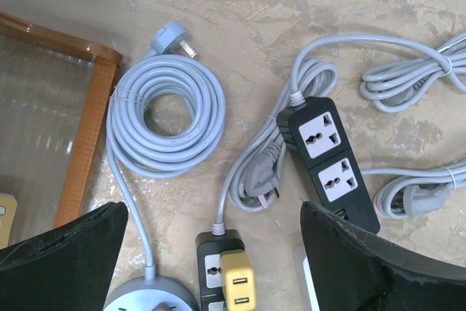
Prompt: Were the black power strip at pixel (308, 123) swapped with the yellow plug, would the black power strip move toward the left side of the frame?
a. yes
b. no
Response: a

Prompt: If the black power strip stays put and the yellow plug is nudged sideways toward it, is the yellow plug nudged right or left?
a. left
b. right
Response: b

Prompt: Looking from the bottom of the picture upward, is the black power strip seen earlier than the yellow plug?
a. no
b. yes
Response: a

